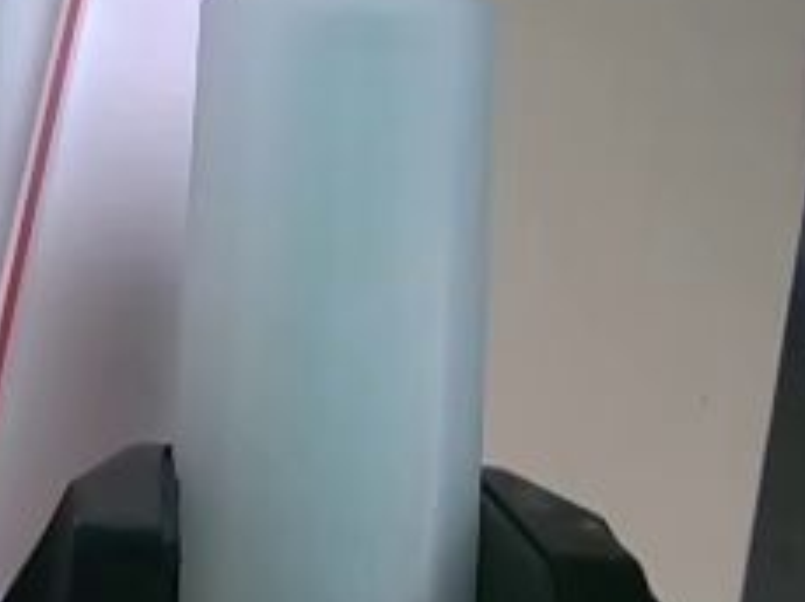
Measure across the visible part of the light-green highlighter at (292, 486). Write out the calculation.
True size: about 2.3 cm
Edge pixels: (178, 483), (476, 493)
Size in pixels = sqrt((476 - 178)^2 + (493 - 483)^2) = 298 px
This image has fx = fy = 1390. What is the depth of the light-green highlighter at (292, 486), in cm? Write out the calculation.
Depth = focal length * true size / size in pixels = 1390 * 2.3 / 298 = 10.7 cm
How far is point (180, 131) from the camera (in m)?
0.201
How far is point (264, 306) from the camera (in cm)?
10.5
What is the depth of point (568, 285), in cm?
20.1
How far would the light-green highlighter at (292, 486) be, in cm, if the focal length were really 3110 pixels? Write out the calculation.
Depth = focal length * true size / size in pixels = 3110 * 2.3 / 298 = 24.0 cm
